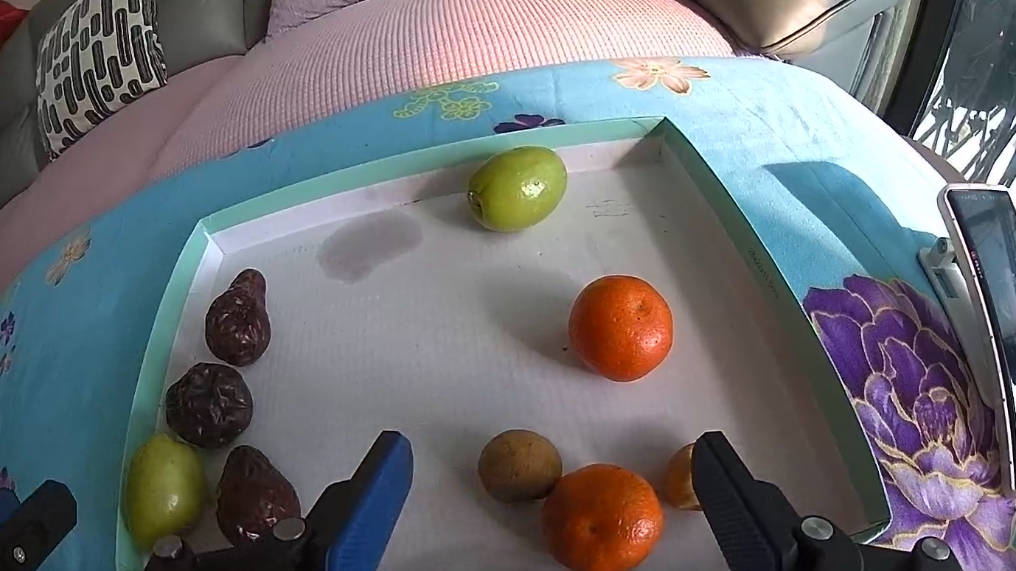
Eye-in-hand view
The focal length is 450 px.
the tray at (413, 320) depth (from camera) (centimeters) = 20
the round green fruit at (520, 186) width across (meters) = 0.05
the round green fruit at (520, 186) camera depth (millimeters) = 199
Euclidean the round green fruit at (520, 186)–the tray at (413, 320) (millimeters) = 77
